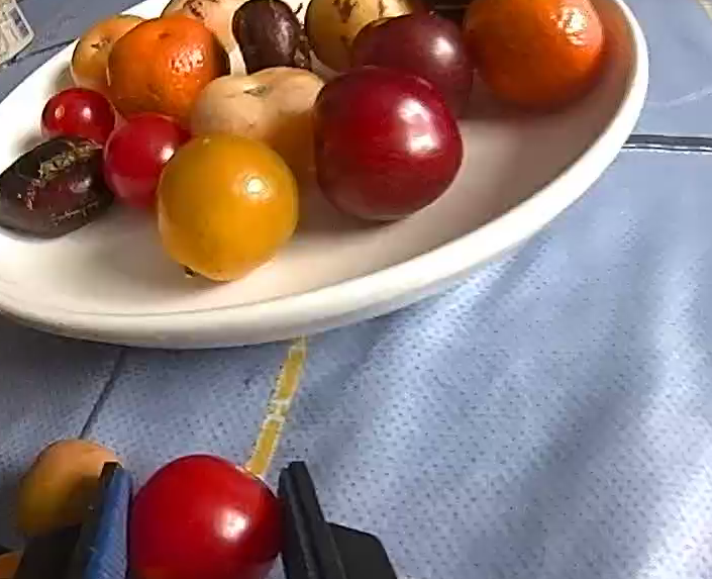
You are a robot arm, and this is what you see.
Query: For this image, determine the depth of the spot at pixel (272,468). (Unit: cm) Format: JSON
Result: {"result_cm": 13.8}
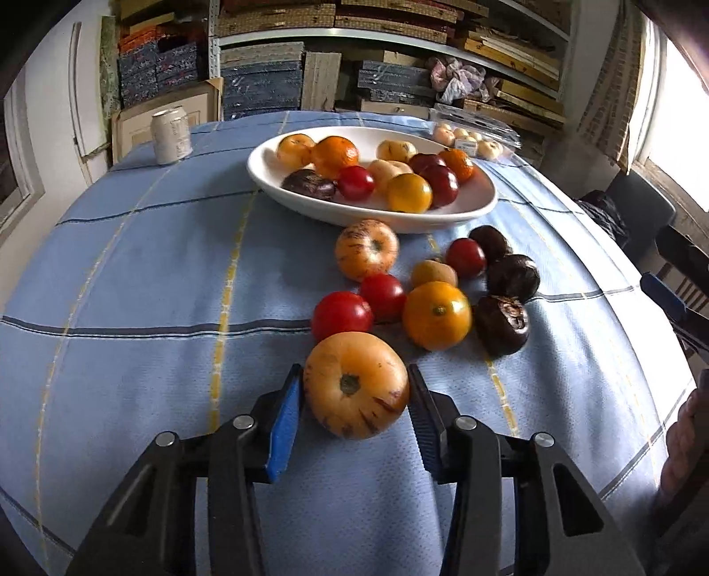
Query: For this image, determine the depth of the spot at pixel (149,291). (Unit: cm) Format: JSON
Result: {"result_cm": 15.9}
